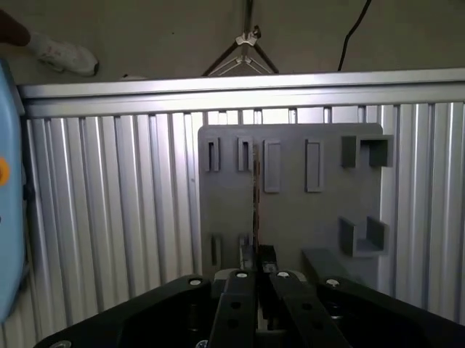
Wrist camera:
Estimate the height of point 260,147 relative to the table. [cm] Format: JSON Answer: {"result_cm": 1.7}
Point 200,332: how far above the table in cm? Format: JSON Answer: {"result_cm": 22.3}
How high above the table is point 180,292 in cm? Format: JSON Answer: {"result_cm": 22.7}
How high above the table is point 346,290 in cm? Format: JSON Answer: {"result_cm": 22.2}
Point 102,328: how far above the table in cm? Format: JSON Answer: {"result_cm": 24.9}
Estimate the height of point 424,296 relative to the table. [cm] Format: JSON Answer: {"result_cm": 0.0}
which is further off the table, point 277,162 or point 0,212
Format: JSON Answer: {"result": "point 0,212"}
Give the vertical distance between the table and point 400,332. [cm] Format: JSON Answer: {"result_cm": 24.3}
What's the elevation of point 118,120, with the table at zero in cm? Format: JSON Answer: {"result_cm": 0.0}
